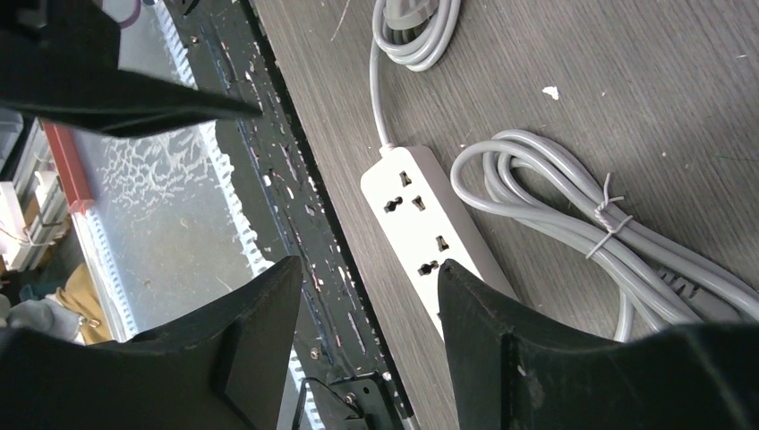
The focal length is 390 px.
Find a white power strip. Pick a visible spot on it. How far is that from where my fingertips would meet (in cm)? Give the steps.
Where the fingertips would meet: pixel (366, 266), depth ≈ 14.9 cm
White power strip: pixel (433, 235), depth ≈ 25.2 cm
Forward = object depth − fingertip depth = 25.2 − 14.9 = 10.3 cm
Right of the fingertips ≈ 4.1 cm
Down from the fingertips ≈ -0.8 cm
Straight-line distance = √(forward² + right² + down²) = √(10.3² + 4.1² + (-0.8)²) = 11.1 cm
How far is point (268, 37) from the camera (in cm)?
35.5
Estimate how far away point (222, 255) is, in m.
0.44
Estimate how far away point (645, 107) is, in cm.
20.2
